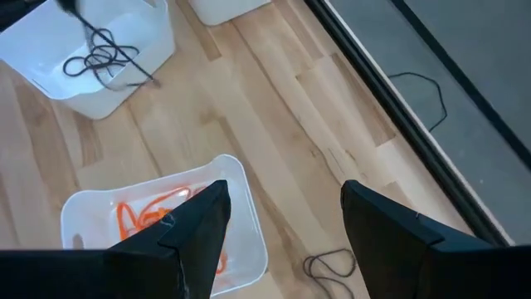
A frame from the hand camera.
Relative to the jaws, the side-to-side position of the black frame rail @ x=470, y=211 is 0.275m to the right.
In the tool frame, the up-or-down offset from the tool line to the black frame rail @ x=470, y=211 is 0.155m down.
The estimated depth of the black frame rail @ x=470, y=211 from the camera is 0.369m.
